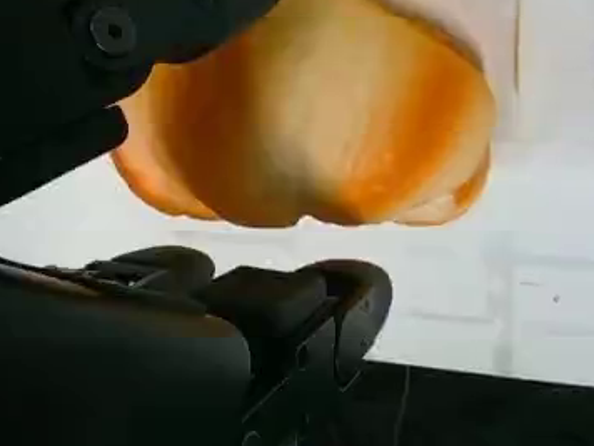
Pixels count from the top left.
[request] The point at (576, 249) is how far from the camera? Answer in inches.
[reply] Depth: 10.2 inches.
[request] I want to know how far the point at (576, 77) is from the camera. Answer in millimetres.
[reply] The depth is 166 millimetres.
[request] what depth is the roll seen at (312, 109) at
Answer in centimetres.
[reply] 14.4 centimetres.
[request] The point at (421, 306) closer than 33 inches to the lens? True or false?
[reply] true
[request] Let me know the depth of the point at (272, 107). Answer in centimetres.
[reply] 14.3 centimetres.
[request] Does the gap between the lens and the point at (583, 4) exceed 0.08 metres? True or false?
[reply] true
